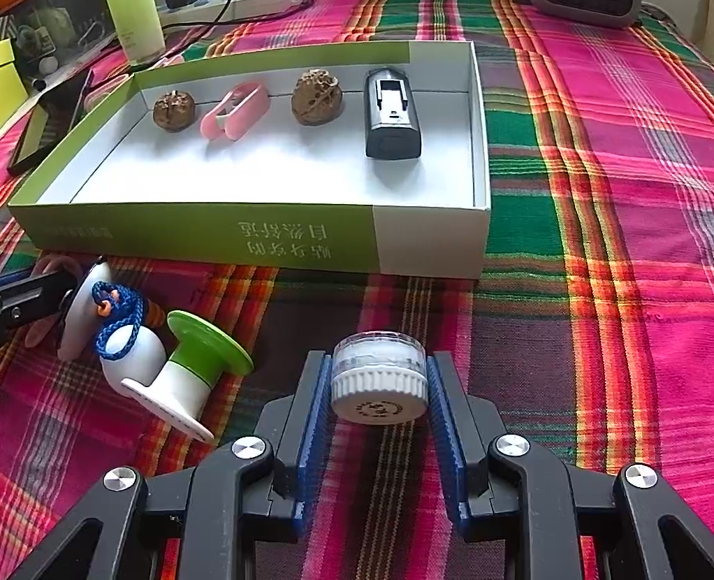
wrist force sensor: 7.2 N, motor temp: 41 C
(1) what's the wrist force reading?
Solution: 7.2 N
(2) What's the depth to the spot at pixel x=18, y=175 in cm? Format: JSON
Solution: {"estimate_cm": 27.7}
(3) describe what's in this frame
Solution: A two-jawed gripper is over a colorful plaid cloth, with an open green and white box holding a few small items and some other small objects lying to the left.
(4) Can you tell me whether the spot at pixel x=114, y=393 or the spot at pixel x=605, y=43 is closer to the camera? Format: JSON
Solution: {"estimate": "spot at pixel x=114, y=393"}
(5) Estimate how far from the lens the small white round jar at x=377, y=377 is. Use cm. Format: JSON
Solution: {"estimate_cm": 10.9}
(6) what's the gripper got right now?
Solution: a small round white container with a clear top
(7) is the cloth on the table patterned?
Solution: Yes, it has a multicolored plaid pattern.
